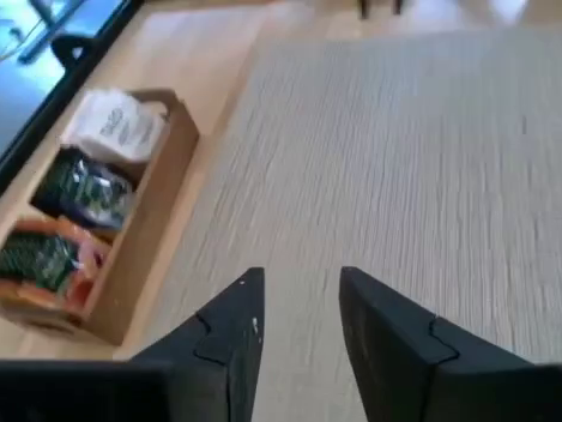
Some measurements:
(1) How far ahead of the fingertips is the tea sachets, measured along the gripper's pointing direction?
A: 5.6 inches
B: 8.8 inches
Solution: B
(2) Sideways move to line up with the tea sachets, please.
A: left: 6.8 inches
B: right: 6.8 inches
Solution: A
